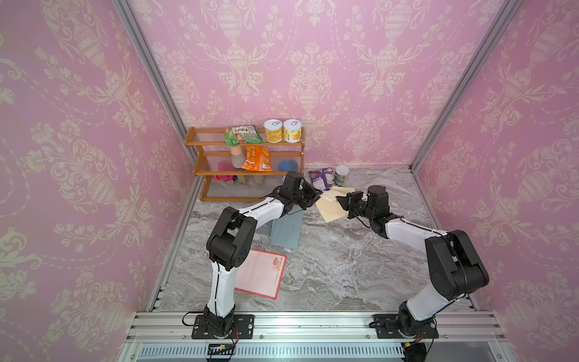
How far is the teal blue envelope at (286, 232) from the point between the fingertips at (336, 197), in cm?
26.7
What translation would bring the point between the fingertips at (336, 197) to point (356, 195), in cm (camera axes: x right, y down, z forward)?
5.9, -1.1, -8.8
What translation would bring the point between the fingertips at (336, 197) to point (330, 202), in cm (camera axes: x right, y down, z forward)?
-0.2, 3.3, 14.5
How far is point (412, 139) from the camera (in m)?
1.123
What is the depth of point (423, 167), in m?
1.196
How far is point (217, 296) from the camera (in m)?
0.608
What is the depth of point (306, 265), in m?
0.890
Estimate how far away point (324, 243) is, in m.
0.949
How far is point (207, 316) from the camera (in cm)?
65.9
